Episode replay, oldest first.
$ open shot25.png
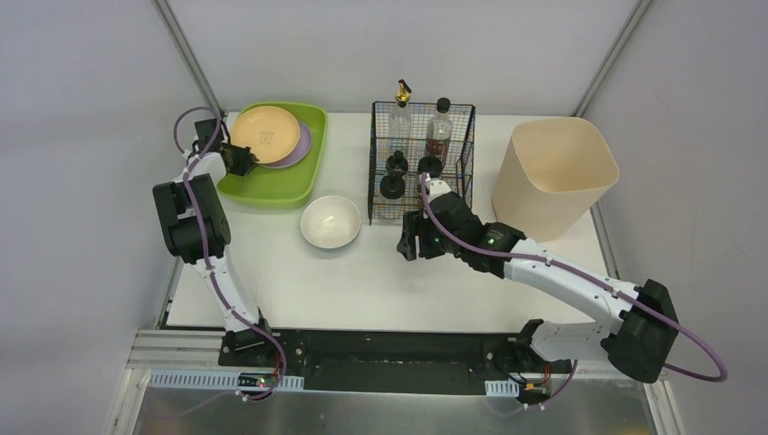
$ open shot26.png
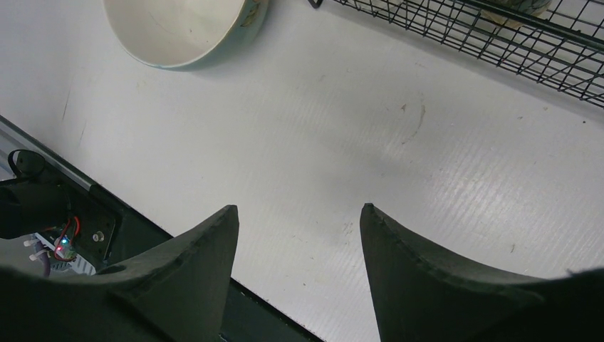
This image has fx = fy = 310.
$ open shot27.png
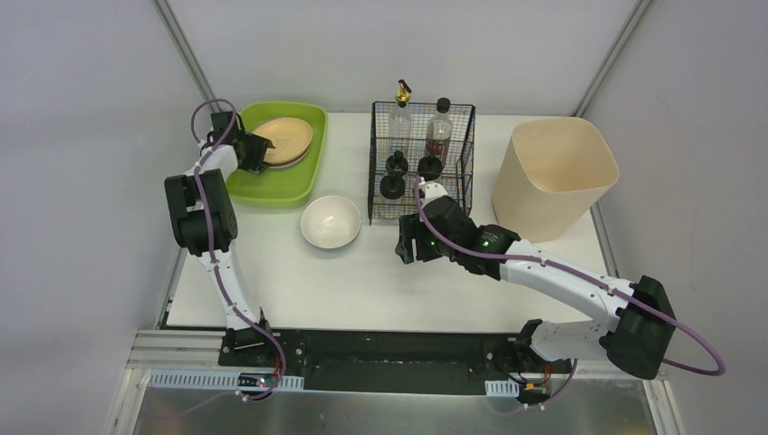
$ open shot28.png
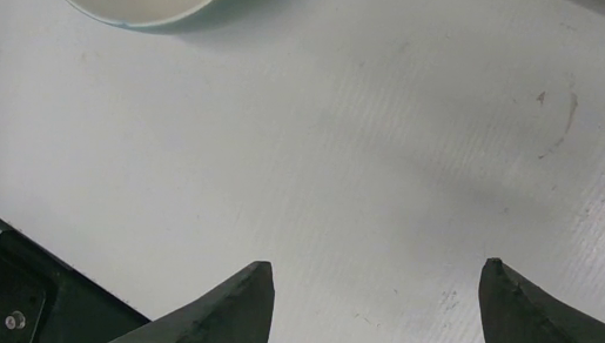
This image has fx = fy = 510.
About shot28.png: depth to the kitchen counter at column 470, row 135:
26 centimeters
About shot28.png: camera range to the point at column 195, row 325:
10 centimeters
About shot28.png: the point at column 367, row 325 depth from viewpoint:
29 centimeters
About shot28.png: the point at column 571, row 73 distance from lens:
24 centimeters
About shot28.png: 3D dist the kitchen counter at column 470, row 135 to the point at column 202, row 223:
18 centimeters
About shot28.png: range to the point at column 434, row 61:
27 centimeters
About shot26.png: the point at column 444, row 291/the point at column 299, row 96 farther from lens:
the point at column 299, row 96
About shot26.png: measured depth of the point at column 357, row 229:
28 centimeters
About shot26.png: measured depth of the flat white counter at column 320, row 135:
29 centimeters
